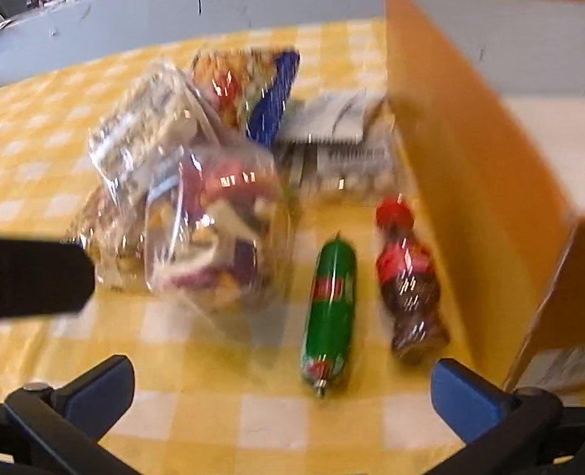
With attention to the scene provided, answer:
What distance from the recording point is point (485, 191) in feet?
0.574

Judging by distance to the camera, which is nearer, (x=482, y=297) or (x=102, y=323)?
(x=482, y=297)

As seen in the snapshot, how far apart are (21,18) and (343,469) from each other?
218.5 cm

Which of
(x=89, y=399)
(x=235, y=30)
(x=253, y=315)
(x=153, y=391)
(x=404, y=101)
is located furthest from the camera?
(x=235, y=30)

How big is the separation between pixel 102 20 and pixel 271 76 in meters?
1.662

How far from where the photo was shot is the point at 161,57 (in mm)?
549

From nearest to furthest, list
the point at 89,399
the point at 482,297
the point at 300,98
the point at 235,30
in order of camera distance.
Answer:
the point at 89,399 < the point at 482,297 < the point at 300,98 < the point at 235,30

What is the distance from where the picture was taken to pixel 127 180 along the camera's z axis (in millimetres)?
266

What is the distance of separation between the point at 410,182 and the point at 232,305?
0.528 ft

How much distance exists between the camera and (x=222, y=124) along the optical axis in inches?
10.93

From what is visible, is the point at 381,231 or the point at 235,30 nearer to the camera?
the point at 381,231

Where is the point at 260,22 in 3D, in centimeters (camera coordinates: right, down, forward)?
(-11.5, -79.8, 160.8)

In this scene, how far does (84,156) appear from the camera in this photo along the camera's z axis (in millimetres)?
394

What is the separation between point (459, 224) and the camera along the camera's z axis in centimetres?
21.5

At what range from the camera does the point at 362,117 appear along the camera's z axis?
0.323 meters

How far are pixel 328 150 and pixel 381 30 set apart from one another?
0.989ft

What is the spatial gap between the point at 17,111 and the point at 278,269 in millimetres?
491

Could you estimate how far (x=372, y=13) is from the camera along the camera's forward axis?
1.558 m

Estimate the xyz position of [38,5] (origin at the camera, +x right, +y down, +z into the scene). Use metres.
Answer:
(-1.174, -1.091, 1.752)

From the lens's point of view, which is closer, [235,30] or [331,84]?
[331,84]

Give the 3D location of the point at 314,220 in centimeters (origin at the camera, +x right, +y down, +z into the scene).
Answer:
(1.4, -1.0, 28.9)

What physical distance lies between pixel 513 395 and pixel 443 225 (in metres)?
0.162

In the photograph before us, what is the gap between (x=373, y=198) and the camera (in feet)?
0.963
